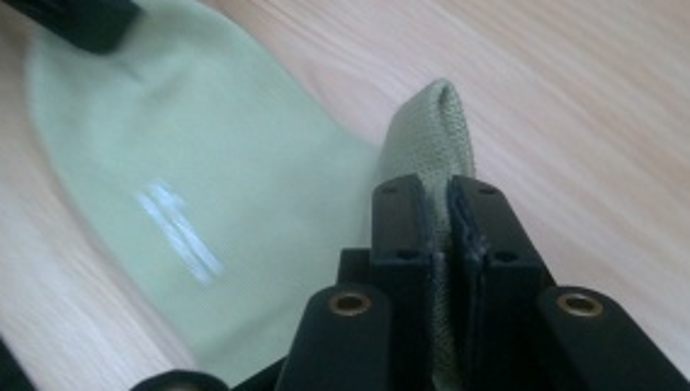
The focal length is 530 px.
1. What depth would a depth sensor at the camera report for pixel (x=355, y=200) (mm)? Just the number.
165
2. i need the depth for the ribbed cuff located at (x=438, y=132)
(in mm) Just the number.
117
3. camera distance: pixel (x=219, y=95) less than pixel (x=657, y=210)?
no
